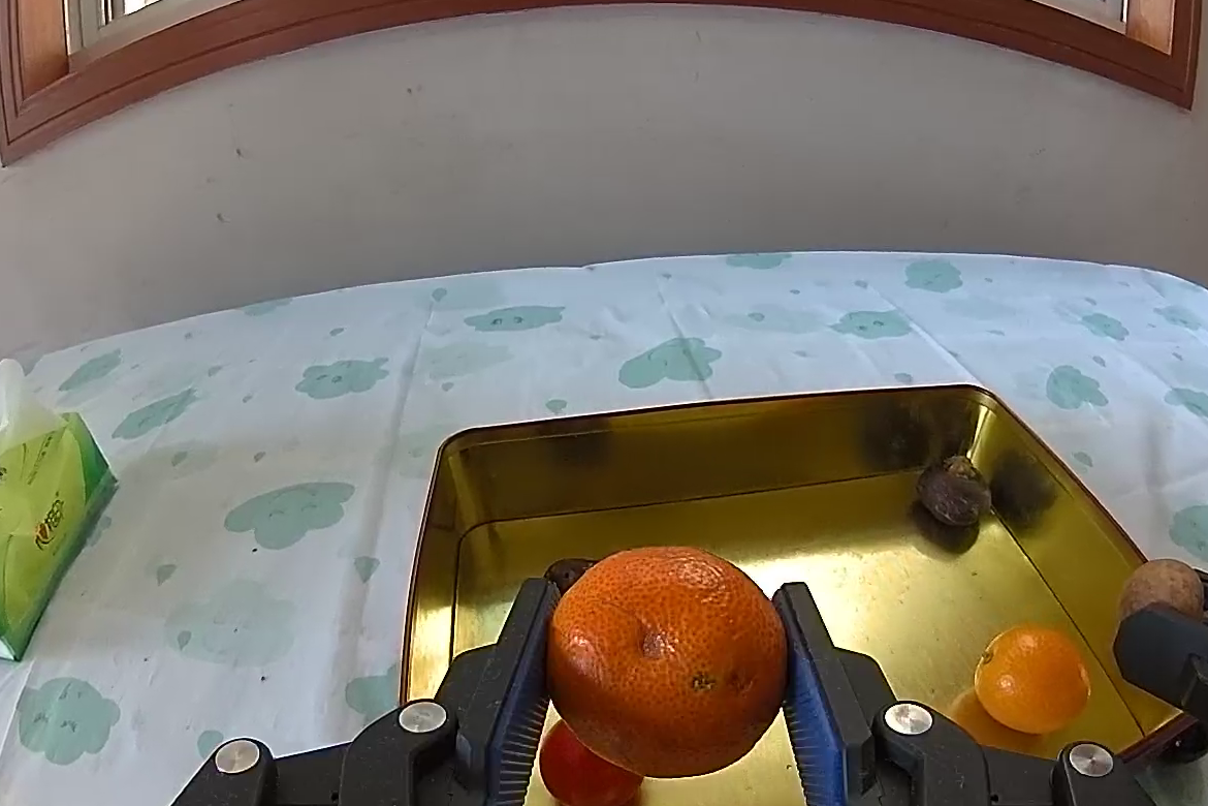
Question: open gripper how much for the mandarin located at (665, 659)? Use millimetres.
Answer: 40 mm

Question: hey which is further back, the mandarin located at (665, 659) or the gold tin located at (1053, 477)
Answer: The gold tin

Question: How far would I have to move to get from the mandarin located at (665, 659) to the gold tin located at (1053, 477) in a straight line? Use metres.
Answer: 0.202 m

